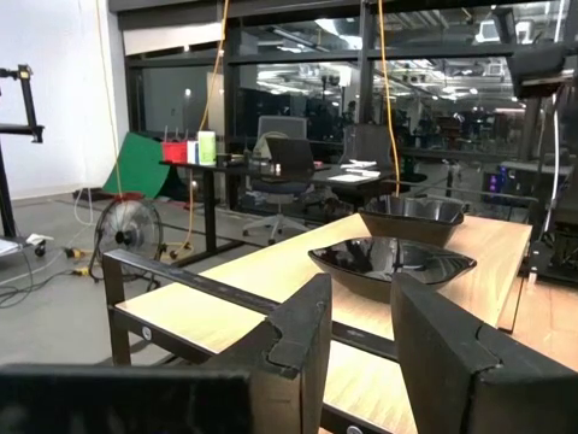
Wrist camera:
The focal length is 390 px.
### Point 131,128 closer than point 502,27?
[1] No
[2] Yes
1

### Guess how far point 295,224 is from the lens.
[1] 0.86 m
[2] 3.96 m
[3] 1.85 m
2

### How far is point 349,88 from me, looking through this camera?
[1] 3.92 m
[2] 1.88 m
1

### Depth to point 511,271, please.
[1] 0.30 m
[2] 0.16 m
1

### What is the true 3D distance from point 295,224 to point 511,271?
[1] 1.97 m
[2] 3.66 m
2

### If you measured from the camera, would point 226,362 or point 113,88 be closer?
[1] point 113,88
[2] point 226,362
2

